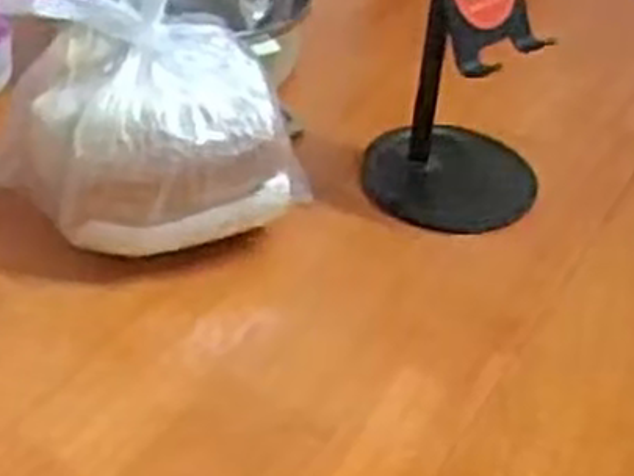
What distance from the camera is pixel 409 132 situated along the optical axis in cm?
67.1

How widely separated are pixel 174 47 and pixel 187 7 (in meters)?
0.184

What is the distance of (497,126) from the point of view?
70.6 cm

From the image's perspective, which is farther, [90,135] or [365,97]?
[365,97]

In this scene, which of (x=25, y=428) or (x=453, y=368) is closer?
(x=25, y=428)

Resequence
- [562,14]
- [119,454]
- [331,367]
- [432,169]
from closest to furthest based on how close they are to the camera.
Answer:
1. [119,454]
2. [331,367]
3. [432,169]
4. [562,14]

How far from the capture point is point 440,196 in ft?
2.138

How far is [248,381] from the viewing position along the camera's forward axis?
1.715ft

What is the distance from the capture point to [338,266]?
58.7cm

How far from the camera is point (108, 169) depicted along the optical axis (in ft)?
1.764

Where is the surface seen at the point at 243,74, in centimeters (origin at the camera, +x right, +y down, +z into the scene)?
(-3.5, -7.8, 56.8)

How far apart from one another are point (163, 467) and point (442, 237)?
0.207 metres

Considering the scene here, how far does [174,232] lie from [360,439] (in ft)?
0.440

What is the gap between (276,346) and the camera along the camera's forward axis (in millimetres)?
540

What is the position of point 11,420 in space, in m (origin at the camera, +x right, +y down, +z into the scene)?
(-0.122, 0.073, 0.492)

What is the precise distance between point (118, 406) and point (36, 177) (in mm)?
123

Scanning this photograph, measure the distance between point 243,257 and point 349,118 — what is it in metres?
0.151

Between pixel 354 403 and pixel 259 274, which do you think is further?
pixel 259 274

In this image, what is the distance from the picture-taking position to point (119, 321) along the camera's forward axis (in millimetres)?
547

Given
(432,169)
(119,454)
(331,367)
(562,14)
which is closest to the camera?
(119,454)

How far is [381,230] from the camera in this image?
0.617 metres

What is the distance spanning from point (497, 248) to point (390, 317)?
0.087 meters

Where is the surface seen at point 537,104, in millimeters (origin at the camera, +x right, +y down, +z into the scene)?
(136, -82, 725)
